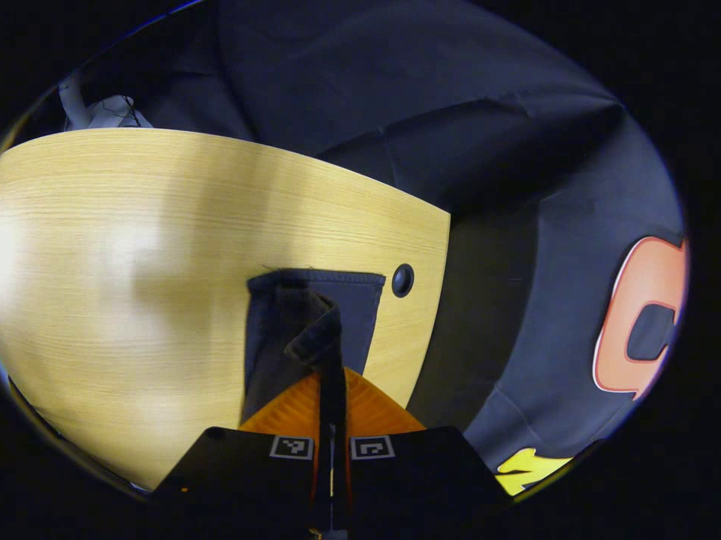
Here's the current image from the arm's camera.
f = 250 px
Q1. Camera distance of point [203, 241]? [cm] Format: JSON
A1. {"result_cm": 17.0}

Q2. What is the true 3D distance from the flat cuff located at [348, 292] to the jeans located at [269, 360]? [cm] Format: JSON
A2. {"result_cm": 12.3}

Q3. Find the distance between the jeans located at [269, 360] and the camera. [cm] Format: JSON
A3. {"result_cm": 20.5}

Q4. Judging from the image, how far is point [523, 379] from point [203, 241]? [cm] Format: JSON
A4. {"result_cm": 47.1}

